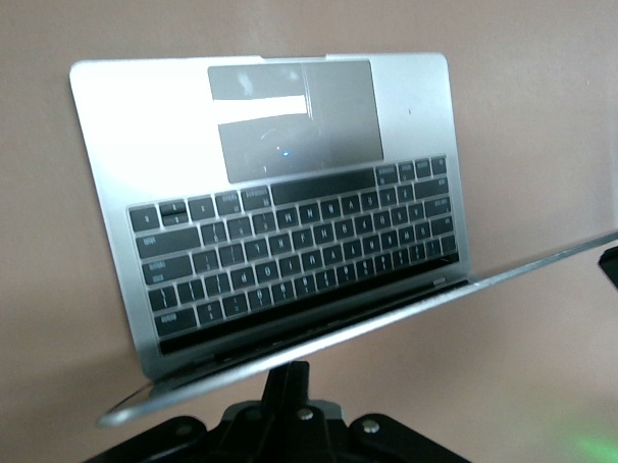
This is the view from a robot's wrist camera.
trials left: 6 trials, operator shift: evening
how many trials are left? 6 trials
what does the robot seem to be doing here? it may be getting ready to close or move the open laptop, though it's hard to tell from one photo.
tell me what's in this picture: an open silver laptop with black keys sits upside down from the camera's view on a beige surface, with a black gripper at the bottom edge.
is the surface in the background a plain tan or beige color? yes, it's plain beige
Looking at this photo, what's the depth of the keyboard at (292, 251) (centimetres)? The depth is 31.0 centimetres.
Identify whichever of pixel (8, 106) and pixel (353, 366) lies farther from the camera. It's pixel (353, 366).
Is pixel (255, 452) further back in the scene than pixel (359, 395)? (Y/N) N
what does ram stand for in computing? random access memory
